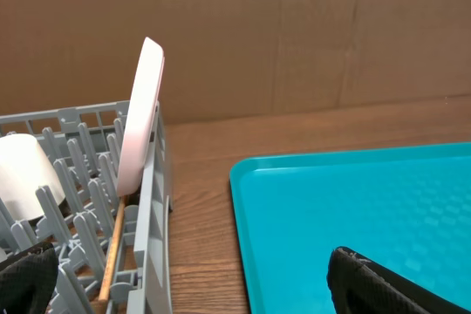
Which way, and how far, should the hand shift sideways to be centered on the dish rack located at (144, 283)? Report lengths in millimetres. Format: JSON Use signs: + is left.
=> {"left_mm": 29}
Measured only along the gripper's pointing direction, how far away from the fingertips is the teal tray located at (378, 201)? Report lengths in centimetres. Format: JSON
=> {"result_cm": 22.0}
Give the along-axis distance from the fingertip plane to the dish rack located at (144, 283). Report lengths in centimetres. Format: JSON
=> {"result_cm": 4.6}
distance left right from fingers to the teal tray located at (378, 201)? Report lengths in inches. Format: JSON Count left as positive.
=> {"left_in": -9.0}
